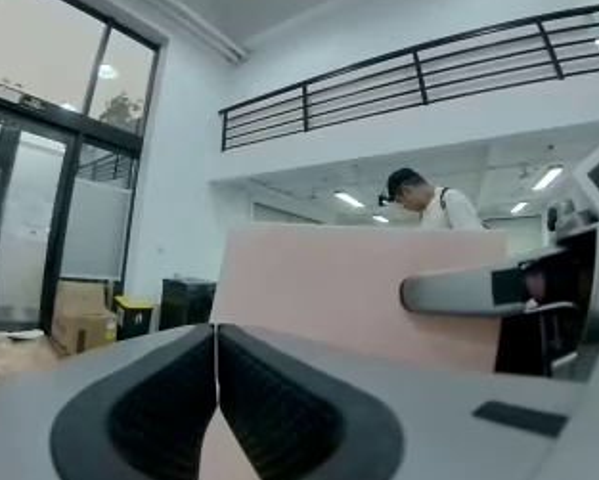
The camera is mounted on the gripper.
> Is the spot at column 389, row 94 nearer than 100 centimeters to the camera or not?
No
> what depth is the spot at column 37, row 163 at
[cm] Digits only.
212.2
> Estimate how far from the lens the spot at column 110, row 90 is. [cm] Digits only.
281.0
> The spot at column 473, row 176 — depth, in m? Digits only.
3.927
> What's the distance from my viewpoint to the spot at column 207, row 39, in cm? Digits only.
363.5
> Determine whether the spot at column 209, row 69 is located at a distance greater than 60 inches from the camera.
Yes
